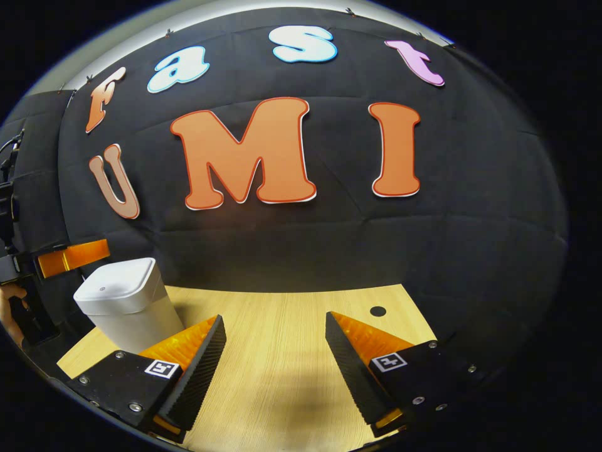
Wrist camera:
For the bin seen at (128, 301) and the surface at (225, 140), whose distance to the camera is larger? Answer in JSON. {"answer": "surface at (225, 140)"}
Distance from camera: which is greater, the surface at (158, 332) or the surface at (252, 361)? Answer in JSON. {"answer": "surface at (252, 361)"}
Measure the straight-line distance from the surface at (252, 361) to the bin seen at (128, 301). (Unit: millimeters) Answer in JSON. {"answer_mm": 344}
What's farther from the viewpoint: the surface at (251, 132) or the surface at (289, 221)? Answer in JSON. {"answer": "surface at (289, 221)"}
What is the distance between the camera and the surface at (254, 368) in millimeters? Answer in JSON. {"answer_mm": 381}
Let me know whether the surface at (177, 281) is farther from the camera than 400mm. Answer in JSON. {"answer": true}
